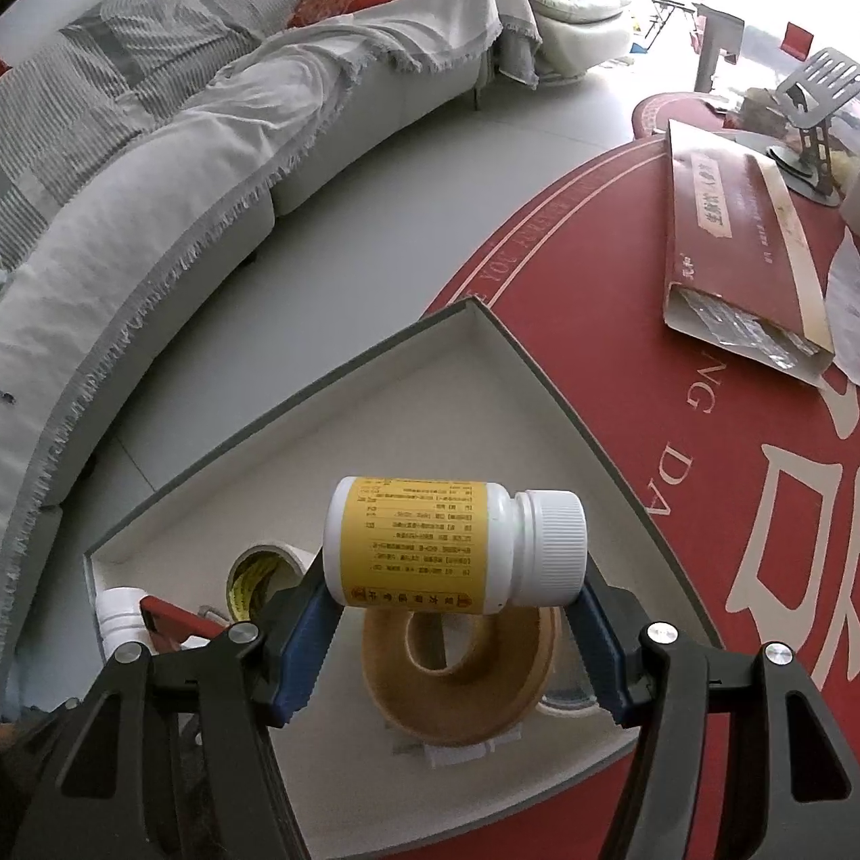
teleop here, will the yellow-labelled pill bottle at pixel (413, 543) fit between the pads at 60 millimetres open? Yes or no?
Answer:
Yes
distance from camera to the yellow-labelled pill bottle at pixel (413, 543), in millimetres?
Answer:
89 millimetres
